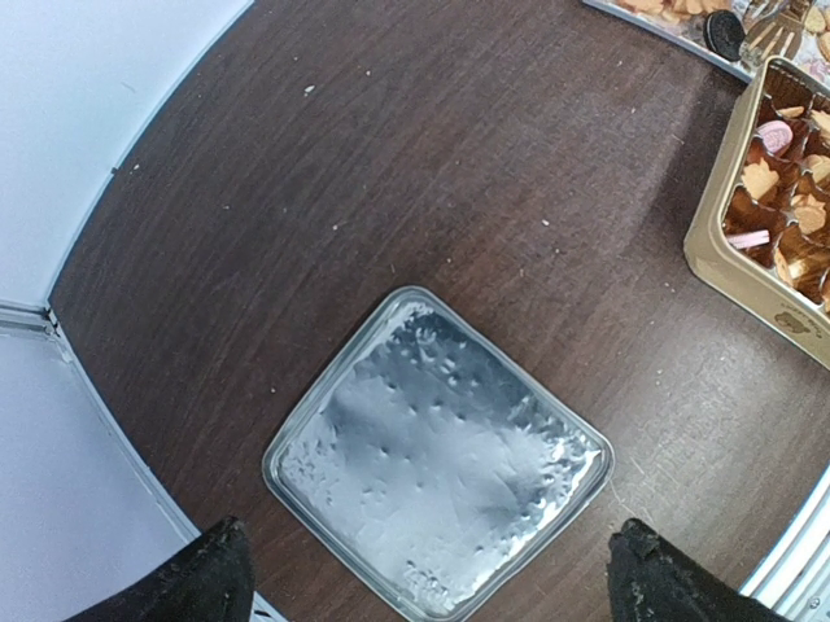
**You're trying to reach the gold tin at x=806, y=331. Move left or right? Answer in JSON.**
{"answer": "right"}

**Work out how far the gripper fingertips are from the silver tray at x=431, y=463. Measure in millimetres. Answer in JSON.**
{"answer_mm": 191}

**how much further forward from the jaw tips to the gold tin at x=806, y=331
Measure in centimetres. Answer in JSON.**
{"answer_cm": 13.2}

